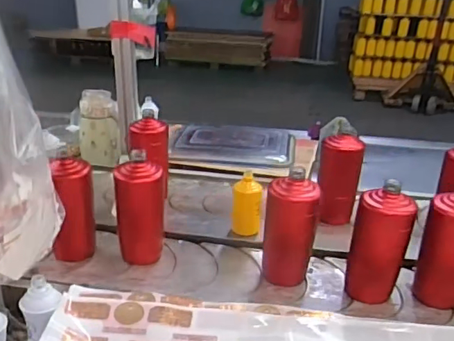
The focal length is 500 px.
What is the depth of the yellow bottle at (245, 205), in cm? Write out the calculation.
Endpoints: (248, 172), (246, 237)
True size ≈ 12.4 cm
Apparent size = √((248 − 246)² + (237 − 172)²) = 65 px
Depth = focal length × true size / apparent size = 500 × 12.4 / 65 = 95.4 cm
